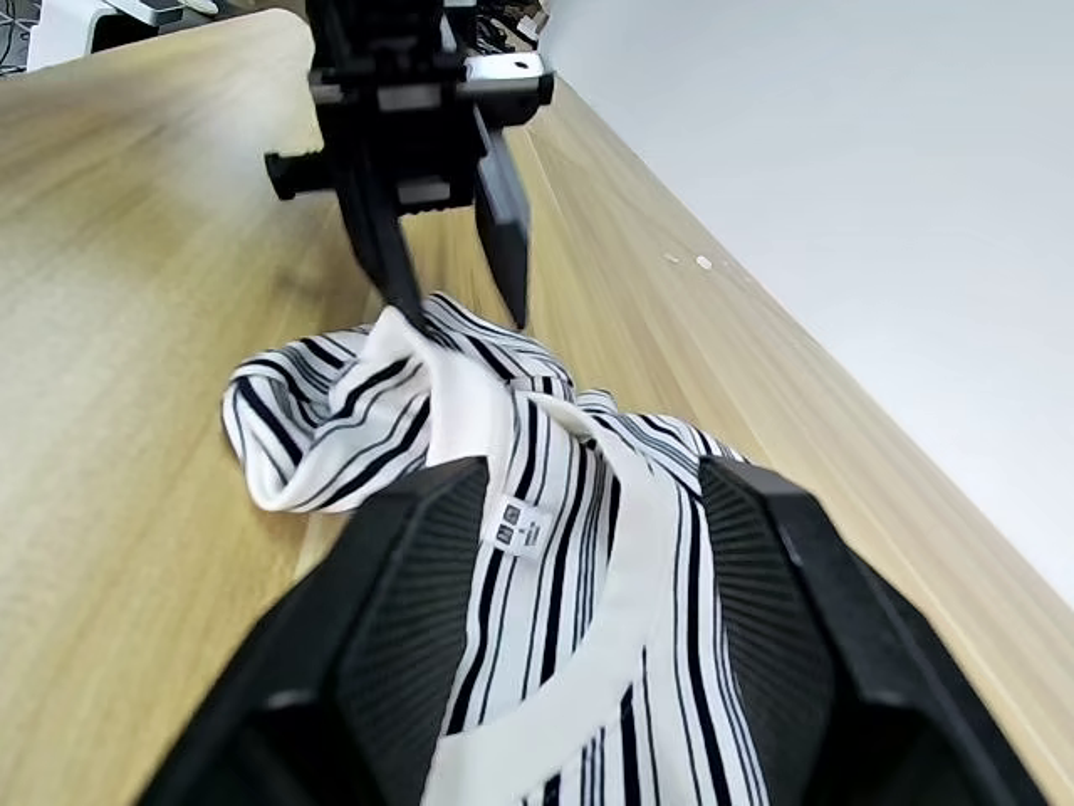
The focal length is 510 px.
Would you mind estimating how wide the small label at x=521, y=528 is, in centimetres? 2.0 centimetres
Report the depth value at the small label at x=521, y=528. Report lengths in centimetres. 16.8 centimetres
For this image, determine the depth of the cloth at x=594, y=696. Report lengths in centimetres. 14.2 centimetres
